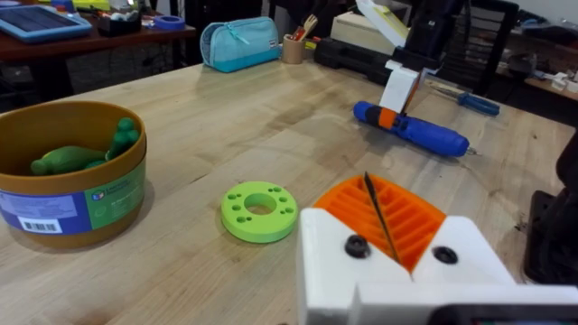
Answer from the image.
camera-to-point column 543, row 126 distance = 28.1 inches
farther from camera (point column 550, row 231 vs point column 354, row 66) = Point column 354, row 66
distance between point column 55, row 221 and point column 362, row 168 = 14.8 inches
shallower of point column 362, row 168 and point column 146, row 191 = Point column 146, row 191
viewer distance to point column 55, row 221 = 11.2 inches
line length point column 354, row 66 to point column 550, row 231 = 21.5 inches
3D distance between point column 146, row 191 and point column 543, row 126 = 31.6 inches
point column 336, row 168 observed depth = 18.9 inches
